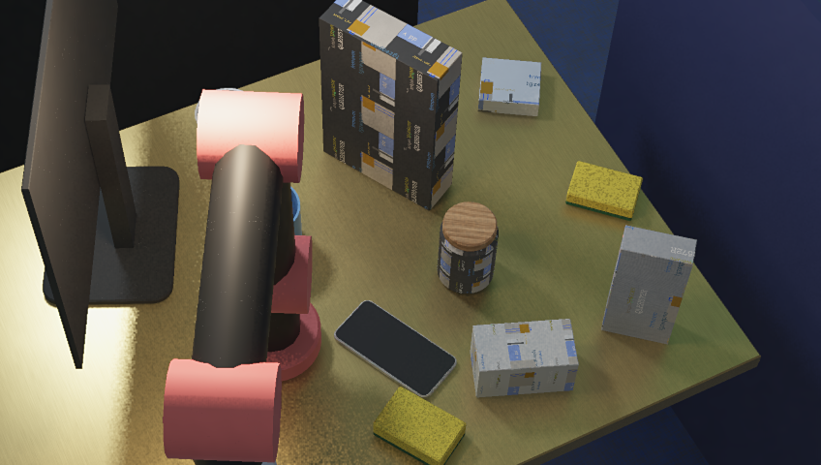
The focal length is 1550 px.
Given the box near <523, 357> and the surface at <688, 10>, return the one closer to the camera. The box near <523, 357>
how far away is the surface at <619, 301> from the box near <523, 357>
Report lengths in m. 0.15 metres
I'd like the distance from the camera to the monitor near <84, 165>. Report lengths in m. 1.84 metres
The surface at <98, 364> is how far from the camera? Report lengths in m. 1.97 metres
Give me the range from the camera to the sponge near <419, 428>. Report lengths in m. 1.89 metres
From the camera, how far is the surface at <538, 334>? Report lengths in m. 1.93 metres
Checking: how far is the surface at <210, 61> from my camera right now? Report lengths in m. 2.61 metres
